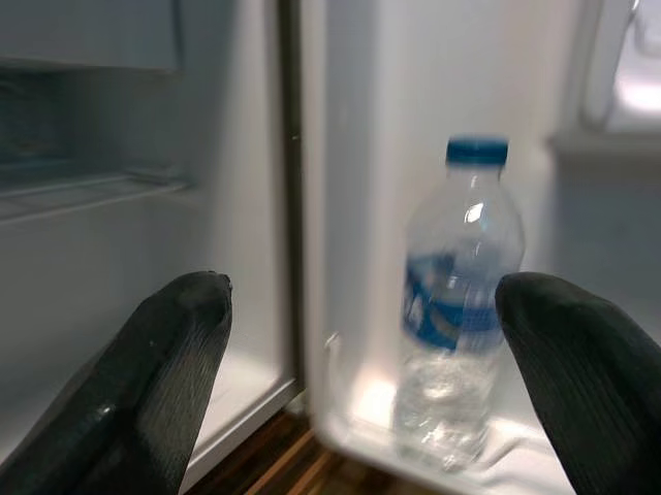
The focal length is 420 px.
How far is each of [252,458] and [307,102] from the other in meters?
0.277

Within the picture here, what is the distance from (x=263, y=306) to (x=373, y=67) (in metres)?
0.199

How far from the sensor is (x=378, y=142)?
26.4 cm

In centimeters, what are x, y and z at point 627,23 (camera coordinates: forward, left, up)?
(22.2, -15.5, 12.0)

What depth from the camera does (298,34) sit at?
0.263 metres

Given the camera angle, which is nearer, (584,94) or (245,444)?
(584,94)

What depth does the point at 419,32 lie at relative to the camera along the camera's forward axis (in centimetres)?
24.3

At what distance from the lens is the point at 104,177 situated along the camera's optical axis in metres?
0.387

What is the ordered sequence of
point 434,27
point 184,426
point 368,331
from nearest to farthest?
point 184,426
point 434,27
point 368,331

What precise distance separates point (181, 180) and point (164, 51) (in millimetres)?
101

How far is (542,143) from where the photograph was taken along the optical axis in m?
0.262

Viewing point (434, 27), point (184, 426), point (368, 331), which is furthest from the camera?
point (368, 331)

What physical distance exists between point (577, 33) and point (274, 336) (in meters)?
0.294

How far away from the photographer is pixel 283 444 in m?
0.346

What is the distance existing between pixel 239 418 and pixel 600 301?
321 mm

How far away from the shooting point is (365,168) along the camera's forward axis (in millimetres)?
266

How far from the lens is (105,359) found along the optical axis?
63mm

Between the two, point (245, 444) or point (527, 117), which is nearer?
point (527, 117)

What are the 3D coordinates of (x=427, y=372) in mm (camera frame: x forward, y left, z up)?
(250, -55, -74)

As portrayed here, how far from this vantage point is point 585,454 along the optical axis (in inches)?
2.80

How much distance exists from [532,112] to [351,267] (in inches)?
5.84

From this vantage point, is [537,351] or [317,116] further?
[317,116]

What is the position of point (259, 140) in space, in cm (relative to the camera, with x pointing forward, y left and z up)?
(29.4, 5.3, 7.5)
